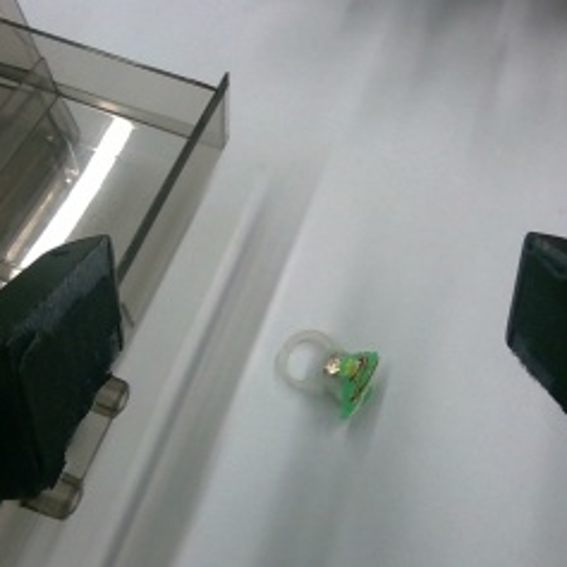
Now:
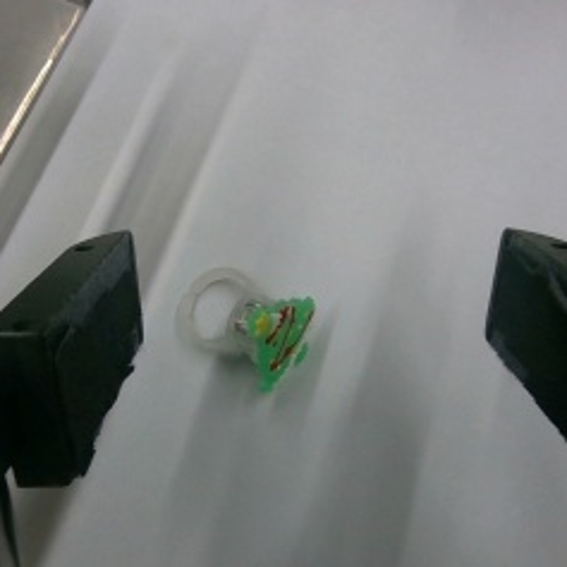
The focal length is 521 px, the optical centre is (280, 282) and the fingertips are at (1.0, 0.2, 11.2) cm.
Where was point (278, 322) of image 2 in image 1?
[358, 367]
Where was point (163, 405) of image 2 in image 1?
[266, 428]
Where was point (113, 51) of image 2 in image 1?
[221, 173]
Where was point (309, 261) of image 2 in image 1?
[372, 327]
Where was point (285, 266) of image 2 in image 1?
[355, 330]
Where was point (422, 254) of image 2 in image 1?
[452, 324]
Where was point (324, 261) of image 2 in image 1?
[382, 327]
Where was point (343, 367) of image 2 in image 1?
[398, 403]
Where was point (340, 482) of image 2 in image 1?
[398, 488]
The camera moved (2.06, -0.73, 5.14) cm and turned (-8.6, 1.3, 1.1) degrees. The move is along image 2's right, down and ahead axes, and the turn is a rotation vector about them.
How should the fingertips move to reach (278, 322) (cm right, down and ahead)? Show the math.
In image 1: (358, 367)
Lens distortion: small
Corrected for the turn = (358, 367) rotated by (8.6, -1.3, -1.1) degrees = (346, 287)
Shift in x = 346 - 278 = 68 px
Pixels from centre = 346 - 280 = 66 px
Depth = (focal length * move right - pixels from centre * move ahead) / shift = (521 * 2.06 - 66 * 5.14) / 68 = (1073.26 - 339.24) / 68 = 734.02 / 68 = 10.8 cm
Right of the camera = (x - centre x) * depth / focal length = (278 - 280) * 10.8 / 521 = 0.0 cm
Down from the camera = (y - centre y) * depth / focal length = (322 - 282) * 10.8 / 521 = 0.8 cm
Offset = (right, down, depth) - fingertips = (0.0, 0.8, 10.8) - (1.0, 0.2, 11.2) = (-1.0, 0.6, -0.4) cm
Between the fingers? yes
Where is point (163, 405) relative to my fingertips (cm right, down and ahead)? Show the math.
In image 1: (266, 428)
Lens distortion: small
Corrected for the turn = (266, 428) rotated by (8.6, -1.3, -1.1) degrees = (257, 347)
Shift in x = 257 - 163 = 94 px
Pixels from centre = 257 - 280 = -23 px
Depth = (focal length * move right - pixels from centre * move ahead) / shift = (521 * 2.06 - (-23) * 5.14) / 94 = (1073.26 - (-118.22)) / 94 = 1191.48 / 94 = 12.7 cm
Right of the camera = (x - centre x) * depth / focal length = (163 - 280) * 12.7 / 521 = -2.9 cm
Down from the camera = (y - centre y) * depth / focal length = (405 - 282) * 12.7 / 521 = 3.0 cm
Offset = (right, down, depth) - fingertips = (-2.9, 3.0, 12.7) - (1.0, 0.2, 11.2) = (-3.9, 2.8, 1.5) cm
Between the fingers? no
